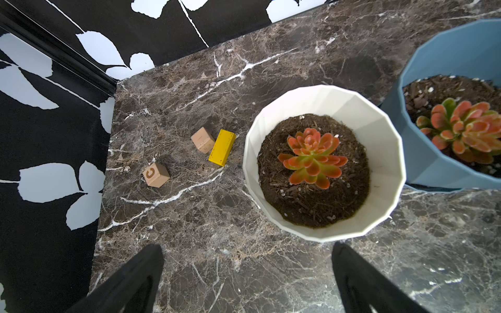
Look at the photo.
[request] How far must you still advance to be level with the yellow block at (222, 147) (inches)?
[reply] 8.7 in
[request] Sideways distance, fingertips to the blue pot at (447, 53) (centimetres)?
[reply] 20.6 cm right
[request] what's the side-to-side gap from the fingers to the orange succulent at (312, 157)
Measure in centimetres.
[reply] 6.7 cm right
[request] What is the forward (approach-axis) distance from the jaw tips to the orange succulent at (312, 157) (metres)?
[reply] 0.095 m
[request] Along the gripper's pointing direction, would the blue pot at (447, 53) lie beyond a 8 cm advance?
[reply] yep
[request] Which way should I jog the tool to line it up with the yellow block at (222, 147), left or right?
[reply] left
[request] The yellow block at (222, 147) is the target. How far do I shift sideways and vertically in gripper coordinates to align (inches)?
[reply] 1.6 in left, then 1.8 in down
